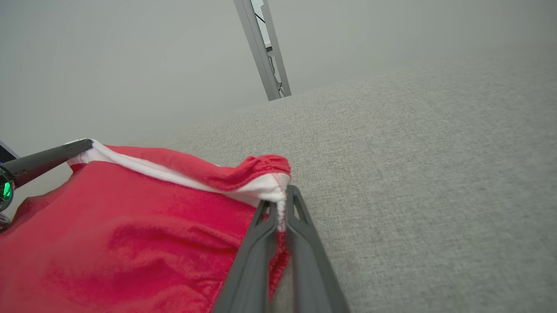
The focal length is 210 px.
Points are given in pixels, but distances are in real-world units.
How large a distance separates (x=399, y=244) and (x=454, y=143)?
0.278 feet

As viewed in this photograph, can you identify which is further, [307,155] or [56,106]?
[56,106]

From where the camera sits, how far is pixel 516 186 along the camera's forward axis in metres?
0.100

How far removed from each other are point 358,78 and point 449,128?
0.154 m

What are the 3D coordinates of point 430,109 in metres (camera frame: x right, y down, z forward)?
(0.125, -0.038, 0.172)

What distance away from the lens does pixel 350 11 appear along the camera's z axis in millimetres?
466

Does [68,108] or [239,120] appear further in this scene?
[68,108]

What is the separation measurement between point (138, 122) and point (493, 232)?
77.6 cm

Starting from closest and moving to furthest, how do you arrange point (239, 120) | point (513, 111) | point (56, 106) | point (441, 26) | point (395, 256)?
1. point (395, 256)
2. point (513, 111)
3. point (239, 120)
4. point (441, 26)
5. point (56, 106)

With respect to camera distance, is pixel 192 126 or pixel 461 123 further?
pixel 192 126

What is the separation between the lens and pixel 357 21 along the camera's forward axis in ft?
1.564

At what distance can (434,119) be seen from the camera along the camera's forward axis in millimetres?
160

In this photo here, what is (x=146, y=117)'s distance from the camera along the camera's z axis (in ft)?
2.092

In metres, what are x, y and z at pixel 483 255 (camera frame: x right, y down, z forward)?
(0.083, 0.041, 0.082)

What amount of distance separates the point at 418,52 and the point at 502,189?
20.94 inches

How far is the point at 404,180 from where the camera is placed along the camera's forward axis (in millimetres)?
122

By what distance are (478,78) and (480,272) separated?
0.198 meters

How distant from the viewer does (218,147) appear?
0.217 m

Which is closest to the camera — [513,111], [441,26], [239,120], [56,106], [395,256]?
[395,256]

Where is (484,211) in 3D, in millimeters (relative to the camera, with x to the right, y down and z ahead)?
(96, 26, 96)

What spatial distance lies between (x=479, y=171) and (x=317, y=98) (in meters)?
0.175

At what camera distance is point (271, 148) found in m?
0.186

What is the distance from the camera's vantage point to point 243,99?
23.58 inches
